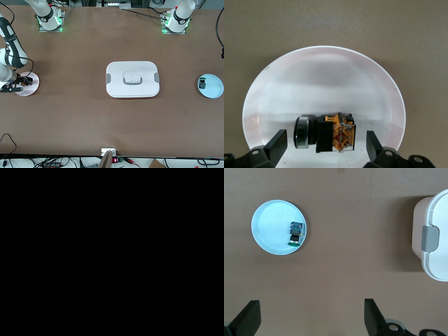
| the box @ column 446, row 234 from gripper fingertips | 423 mm. |
